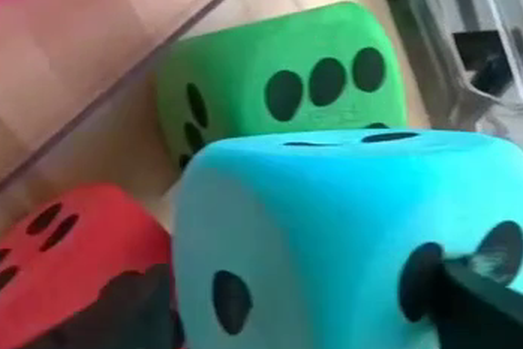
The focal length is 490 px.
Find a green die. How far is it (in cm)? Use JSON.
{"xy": [280, 83], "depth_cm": 16.4}
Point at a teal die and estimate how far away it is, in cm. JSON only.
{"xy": [340, 285], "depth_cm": 9.5}
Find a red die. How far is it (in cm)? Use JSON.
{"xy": [27, 285], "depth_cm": 14.7}
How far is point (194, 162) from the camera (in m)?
0.131
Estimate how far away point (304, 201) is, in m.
0.100
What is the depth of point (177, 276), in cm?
14.4
